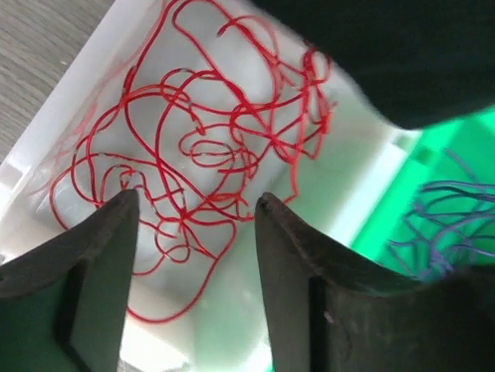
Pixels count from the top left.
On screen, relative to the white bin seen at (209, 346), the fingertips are higher.
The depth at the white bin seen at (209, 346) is 18.1 cm.
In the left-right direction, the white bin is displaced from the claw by 0.6 cm to the right.
